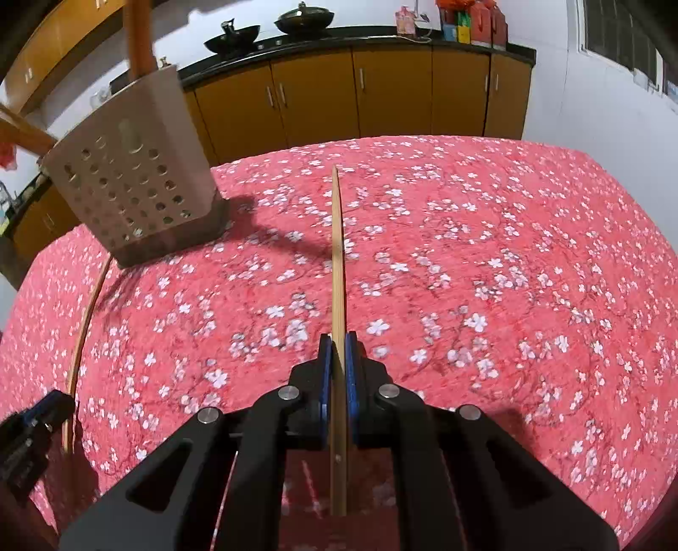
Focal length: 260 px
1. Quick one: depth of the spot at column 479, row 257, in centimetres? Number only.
15.7
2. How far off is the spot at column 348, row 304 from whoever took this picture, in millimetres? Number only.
145
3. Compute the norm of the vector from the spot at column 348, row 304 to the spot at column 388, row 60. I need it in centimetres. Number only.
130.4
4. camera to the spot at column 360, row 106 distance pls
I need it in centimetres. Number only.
109.6
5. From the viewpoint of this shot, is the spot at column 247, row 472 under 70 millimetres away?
yes
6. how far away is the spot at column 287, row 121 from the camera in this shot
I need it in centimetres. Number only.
109.8
